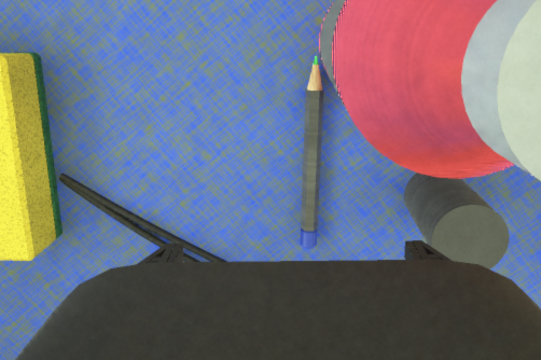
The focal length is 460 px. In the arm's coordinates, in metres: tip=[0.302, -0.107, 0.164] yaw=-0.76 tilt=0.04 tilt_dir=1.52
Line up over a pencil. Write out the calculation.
Pencil: at (311, 159)
Going straight down, the gripper lands at: (297, 159)
Error right in the picture ≈ 0.007 m
Error up in the picture ≈ 0.003 m
Picture right, in the arm's axes = (cos(yaw), sin(yaw)) = (cos(-0.76), sin(-0.76)) = (0.725, -0.689)
Picture up, in the arm's axes = (-sin(yaw), cos(yaw)) = (0.689, 0.725)
Move = error right · picture right + error up · picture up = 0.007 · (0.725, -0.689) + 0.003 · (0.689, 0.725) = (0.007, -0.003) m
Goal = tip + move = (0.302, -0.107) + (0.007, -0.003) = (0.309, -0.110) m
Length of the move = √(0.007² + (-0.003)²) = 0.008 m
Lined up already (within 0.02 m)? 0.008 < 0.02, so yes
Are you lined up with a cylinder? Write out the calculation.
Cylinder: at (456, 220)
Going straight down, the gripper lands at: (297, 159)
Error right in the picture ≈ 0.068 m
Error up in the picture ≈ -0.010 m
Picture right, in the arm's axes = (cos(yaw), sin(yaw)) = (cos(-0.76), sin(-0.76)) = (0.725, -0.689)
Picture up, in the arm's axes = (-sin(yaw), cos(yaw)) = (0.689, 0.725)
Move = error right · picture right + error up · picture up = 0.068 · (0.725, -0.689) + (-0.010) · (0.689, 0.725) = (0.042, -0.054) m
Goal = tip + move = (0.302, -0.107) + (0.042, -0.054) = (0.344, -0.161) m
Length of the move = √(0.042² + (-0.054)²) = 0.068 m
Lined up (within 0.02 m)? 0.068 ≥ 0.02, so no
